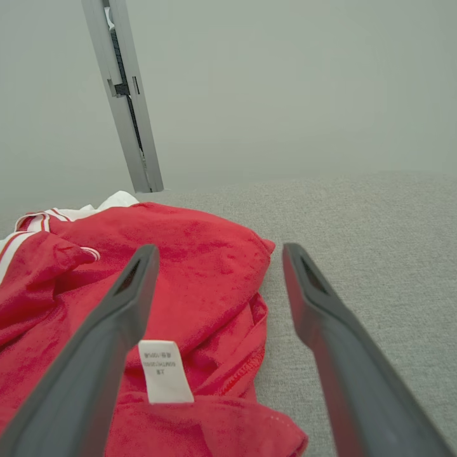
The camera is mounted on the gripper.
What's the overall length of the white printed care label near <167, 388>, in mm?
32 mm
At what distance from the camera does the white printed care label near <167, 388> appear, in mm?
155 mm
